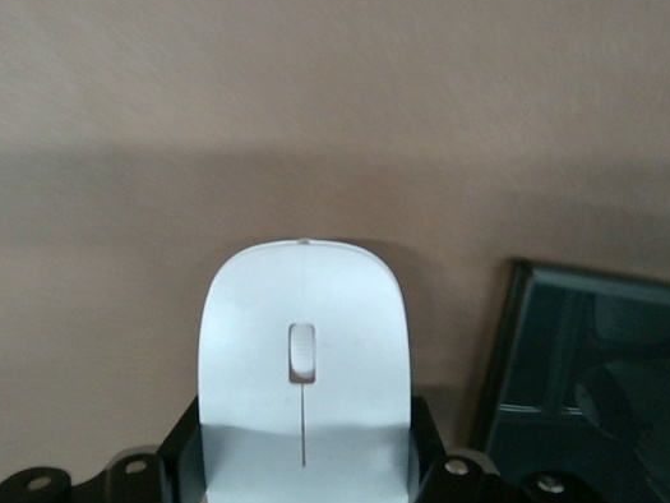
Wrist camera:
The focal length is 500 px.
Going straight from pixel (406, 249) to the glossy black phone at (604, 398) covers 7.3 cm.
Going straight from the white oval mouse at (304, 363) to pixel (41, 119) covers 10.7 cm.
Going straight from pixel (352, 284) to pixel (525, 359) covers 5.8 cm.
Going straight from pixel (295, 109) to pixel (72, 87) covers 6.6 cm.
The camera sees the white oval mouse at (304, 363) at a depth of 12.7 cm.
